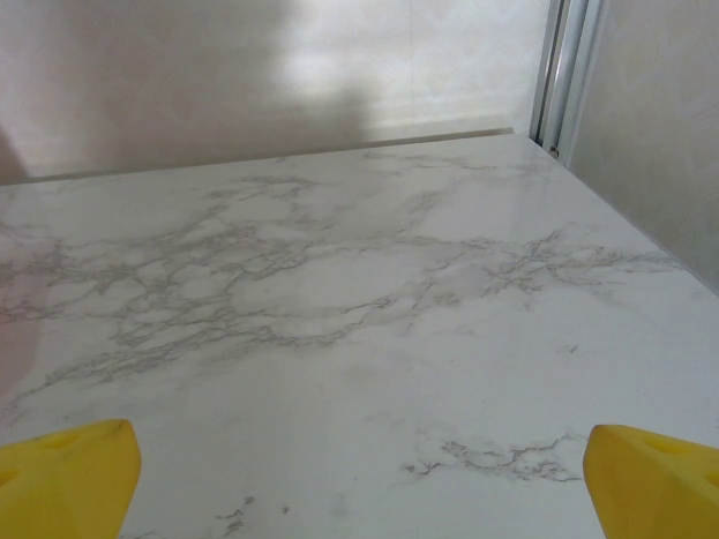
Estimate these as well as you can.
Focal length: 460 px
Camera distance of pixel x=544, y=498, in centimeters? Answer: 17.7 centimeters
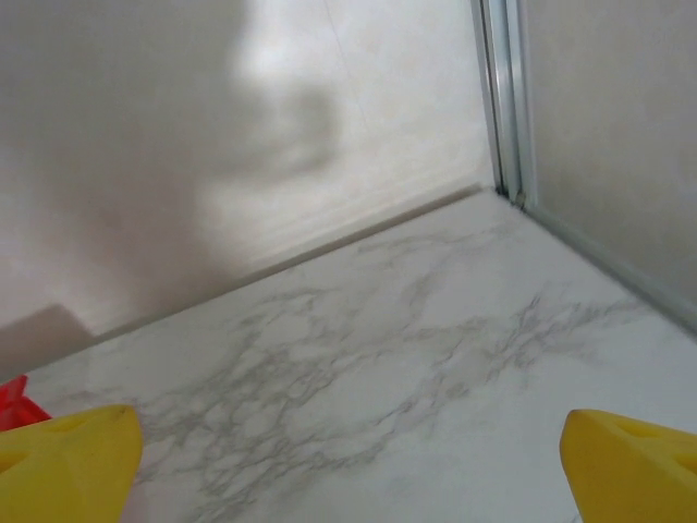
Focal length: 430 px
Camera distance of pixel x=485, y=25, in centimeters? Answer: 43.4 centimeters
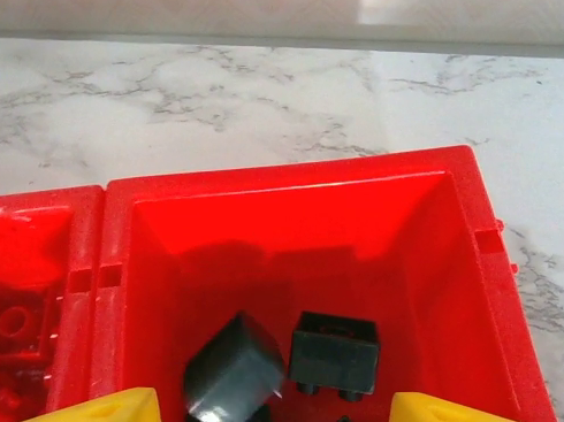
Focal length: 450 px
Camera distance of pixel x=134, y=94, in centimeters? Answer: 27.5 centimeters
